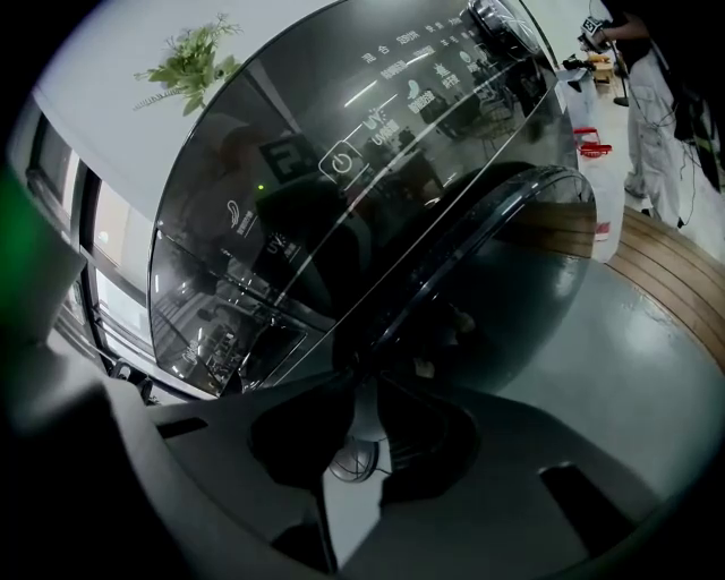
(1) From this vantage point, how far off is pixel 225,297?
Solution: 8.8 cm
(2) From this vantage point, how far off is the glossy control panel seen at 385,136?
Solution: 6.5 cm
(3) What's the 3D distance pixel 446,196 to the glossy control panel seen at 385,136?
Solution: 4.7 cm
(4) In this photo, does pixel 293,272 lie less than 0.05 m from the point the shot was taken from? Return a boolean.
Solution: False
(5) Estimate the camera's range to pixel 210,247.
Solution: 7.1 cm
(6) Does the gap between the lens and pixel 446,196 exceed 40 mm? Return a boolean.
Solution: True
